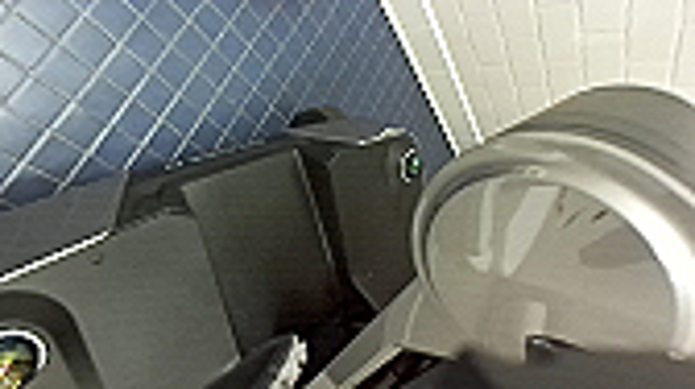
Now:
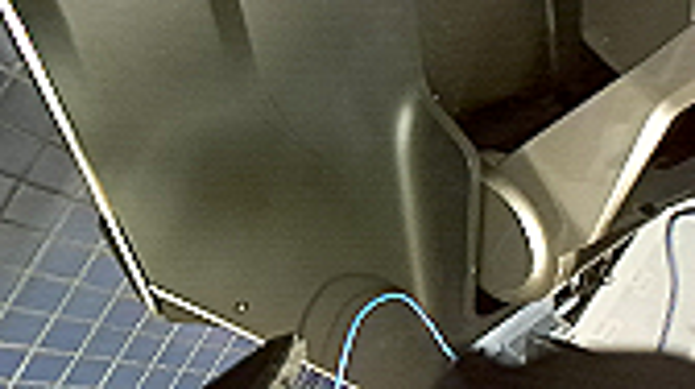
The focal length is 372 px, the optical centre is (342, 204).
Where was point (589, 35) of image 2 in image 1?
[356, 276]
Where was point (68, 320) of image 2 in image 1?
out of view
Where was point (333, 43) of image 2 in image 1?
[172, 357]
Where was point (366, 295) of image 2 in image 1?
out of view
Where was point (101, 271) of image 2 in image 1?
out of view
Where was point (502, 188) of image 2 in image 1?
out of view
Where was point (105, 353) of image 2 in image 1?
out of view
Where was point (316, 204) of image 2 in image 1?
out of view
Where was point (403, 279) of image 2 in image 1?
out of view
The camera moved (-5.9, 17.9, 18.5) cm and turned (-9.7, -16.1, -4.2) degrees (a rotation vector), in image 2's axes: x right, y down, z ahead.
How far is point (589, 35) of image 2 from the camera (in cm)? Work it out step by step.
In image 1: (356, 276)
Lens distortion: small
Without the rotation = (356, 276) rotated by (9.7, 16.1, 4.2) degrees = (460, 219)
Disparity in y = 219 - 35 = 184 px
Pixels from centre = 219 - 204 = 15 px
Depth = (focal length * move down - pixels from centre * move ahead) / disparity = (372 * 17.9 - 15 * 18.5) / 184 = (6658.8 - 277.5) / 184 = 6381.3 / 184 = 34.7 cm
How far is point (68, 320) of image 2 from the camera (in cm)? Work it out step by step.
In image 1: out of view, so can't triangulate
Depth ~ 50.0 cm
